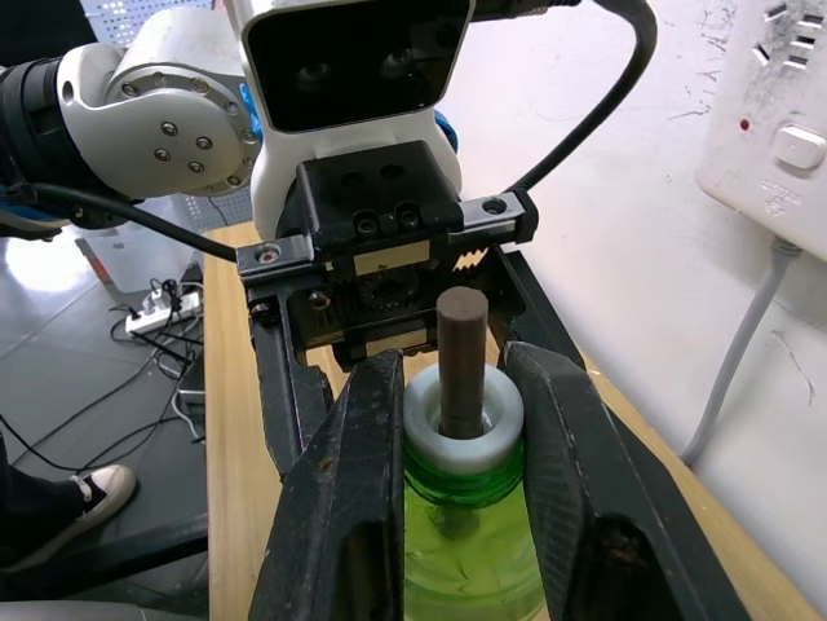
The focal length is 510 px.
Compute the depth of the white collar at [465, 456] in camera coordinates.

About 8 cm from the camera.

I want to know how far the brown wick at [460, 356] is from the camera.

About 8 cm from the camera.

